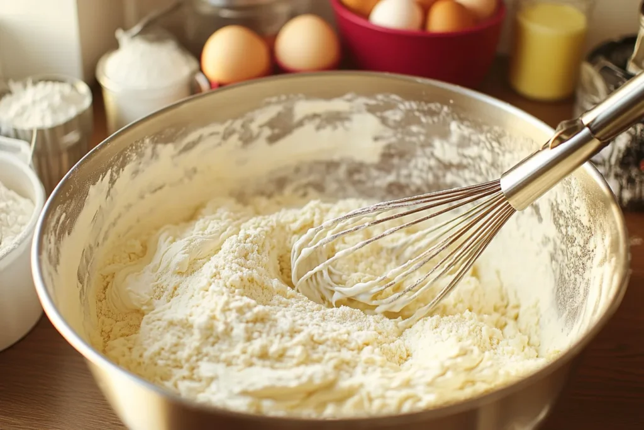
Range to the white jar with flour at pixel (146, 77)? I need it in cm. 68.7 cm
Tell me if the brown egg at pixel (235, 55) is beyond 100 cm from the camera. no
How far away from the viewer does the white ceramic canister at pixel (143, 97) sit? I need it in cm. 69.0 cm
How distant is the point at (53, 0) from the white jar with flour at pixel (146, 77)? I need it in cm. 9.2 cm
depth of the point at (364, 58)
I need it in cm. 71.8 cm
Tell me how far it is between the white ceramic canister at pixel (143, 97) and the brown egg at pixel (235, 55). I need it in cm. 6.9 cm
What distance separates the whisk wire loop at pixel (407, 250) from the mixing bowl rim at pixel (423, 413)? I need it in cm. 20.2 cm
